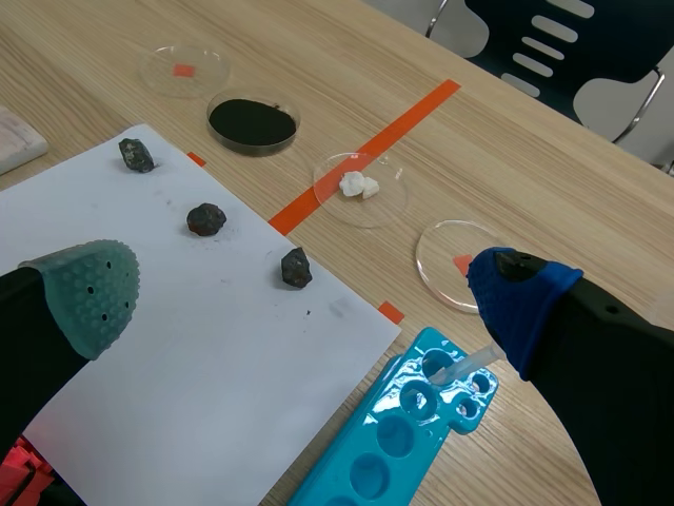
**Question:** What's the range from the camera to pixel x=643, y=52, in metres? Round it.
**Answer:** 0.89 metres or so.

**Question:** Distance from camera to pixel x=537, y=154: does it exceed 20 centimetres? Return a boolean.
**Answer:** True

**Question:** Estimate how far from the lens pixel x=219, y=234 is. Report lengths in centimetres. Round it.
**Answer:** Maybe 33 centimetres.

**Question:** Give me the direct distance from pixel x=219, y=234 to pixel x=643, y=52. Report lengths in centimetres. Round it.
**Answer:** Approximately 104 centimetres.

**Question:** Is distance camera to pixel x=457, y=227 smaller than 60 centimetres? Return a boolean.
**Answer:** True

